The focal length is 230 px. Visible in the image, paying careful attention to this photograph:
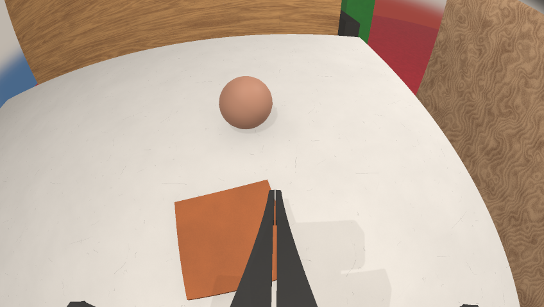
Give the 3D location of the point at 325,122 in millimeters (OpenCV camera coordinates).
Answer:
(62, -36, 256)

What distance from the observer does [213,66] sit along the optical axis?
360mm

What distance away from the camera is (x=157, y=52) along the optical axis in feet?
1.427

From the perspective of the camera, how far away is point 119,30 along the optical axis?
0.558 m

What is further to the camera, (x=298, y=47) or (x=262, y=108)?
(x=298, y=47)

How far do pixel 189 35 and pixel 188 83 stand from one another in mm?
423

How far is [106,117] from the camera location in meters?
0.278

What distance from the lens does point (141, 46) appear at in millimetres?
620

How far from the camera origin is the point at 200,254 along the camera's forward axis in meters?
0.153

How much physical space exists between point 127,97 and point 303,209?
0.318 m

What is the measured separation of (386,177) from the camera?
202 mm

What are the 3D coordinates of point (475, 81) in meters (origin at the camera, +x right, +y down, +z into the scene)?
(0.474, -0.168, 0.358)

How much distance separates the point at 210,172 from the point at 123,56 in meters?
0.473

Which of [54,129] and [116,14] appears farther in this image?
[116,14]

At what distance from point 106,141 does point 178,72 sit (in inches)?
6.91

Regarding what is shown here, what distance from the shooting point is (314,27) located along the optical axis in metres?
0.632

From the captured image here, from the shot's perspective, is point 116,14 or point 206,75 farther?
point 116,14

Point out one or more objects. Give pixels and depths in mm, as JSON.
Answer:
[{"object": "tile", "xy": [220, 238], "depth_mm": 162}, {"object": "ball", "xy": [245, 102], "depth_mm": 208}]
